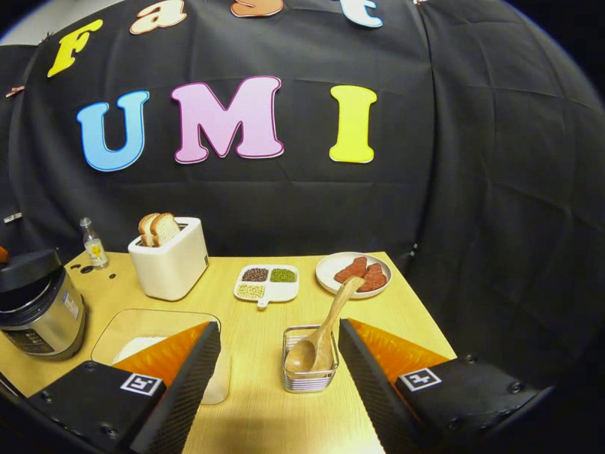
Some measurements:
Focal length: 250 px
pixel (425, 333) distance from lens: 402 millimeters
line length pixel (406, 230) to pixel (168, 76): 1121 millimeters
sensor-to-pixel (168, 76) distance: 560 millimeters
farther one between pixel (190, 70) and pixel (448, 330): pixel (448, 330)
